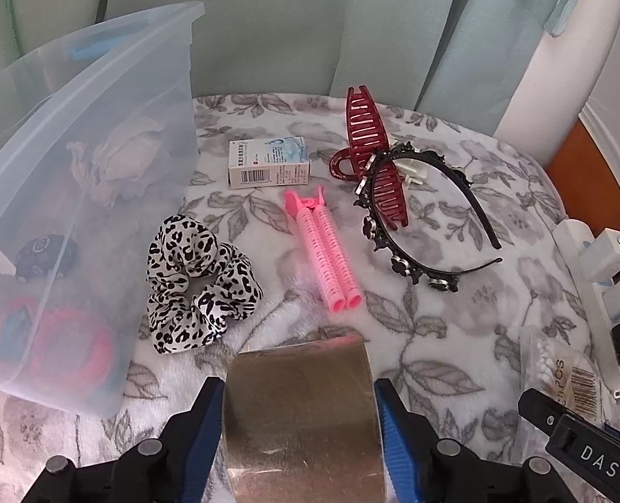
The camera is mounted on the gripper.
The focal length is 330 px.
Work out how far pixel (x=356, y=31) is from the camera's viewpoint.
Answer:
11.4 inches
Looking at this photo, what's the depth of pixel (x=382, y=337)?
Answer:
8.2 inches
depth from camera for pixel (x=87, y=313)
Answer:
5.2 inches
From the camera's point of view, which is nearer: pixel (x=328, y=483) or pixel (x=351, y=389)?
Answer:
pixel (x=328, y=483)
In terms of depth, which comes first from the camera: pixel (x=312, y=278) or pixel (x=506, y=213)?
Answer:
pixel (x=312, y=278)
Work out how far pixel (x=87, y=313) is from pixel (x=312, y=278).
Answer:
5.9 inches
